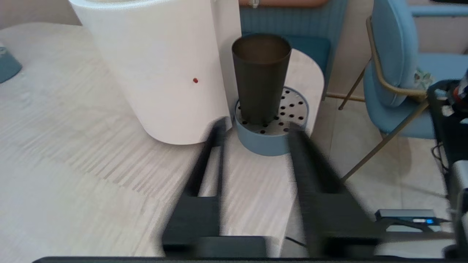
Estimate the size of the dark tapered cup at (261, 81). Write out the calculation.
Actual size ≈ 12.9 cm
Edges: (261, 34), (261, 124)
Apparent size = 124 − 34 = 90 px
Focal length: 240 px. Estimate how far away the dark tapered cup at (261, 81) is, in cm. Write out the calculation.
Distance = focal length × actual size / apparent size = 240 × 12.9 / 90 = 34.4 cm
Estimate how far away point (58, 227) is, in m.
0.35
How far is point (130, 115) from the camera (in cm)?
50.1
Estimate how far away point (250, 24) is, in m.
1.33
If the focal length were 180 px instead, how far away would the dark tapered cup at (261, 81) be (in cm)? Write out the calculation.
Distance = focal length × actual size / apparent size = 180 × 12.9 / 90 = 25.8 cm
